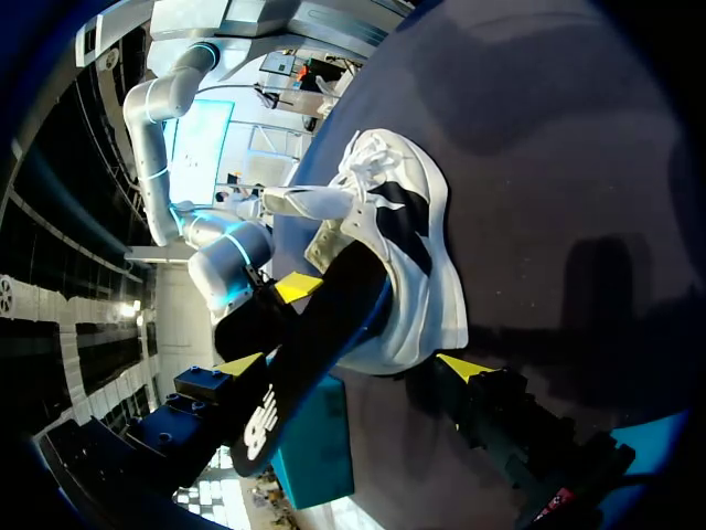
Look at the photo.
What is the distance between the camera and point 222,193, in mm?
About 3387 mm
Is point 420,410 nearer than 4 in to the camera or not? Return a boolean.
False
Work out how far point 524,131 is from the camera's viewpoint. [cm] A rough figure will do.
About 13 cm
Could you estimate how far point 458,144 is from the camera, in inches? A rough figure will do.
About 8 in
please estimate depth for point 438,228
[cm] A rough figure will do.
About 21 cm
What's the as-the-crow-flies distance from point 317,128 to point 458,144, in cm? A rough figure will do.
About 349 cm
